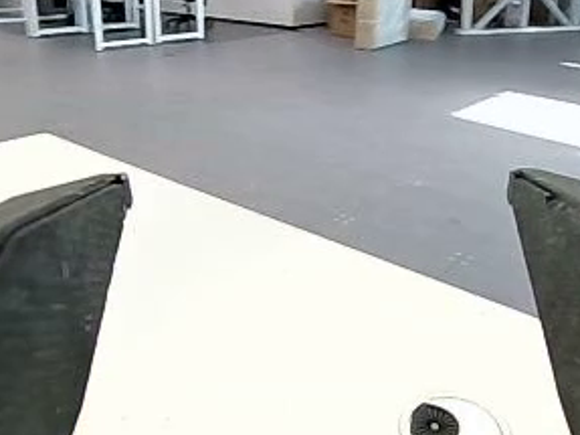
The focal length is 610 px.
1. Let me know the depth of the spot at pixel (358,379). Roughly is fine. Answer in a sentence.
It's 377 millimetres away.
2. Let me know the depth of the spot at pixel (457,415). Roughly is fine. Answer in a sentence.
It's 349 millimetres away.
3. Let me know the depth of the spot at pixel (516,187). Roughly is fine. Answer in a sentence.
It's 99 millimetres away.
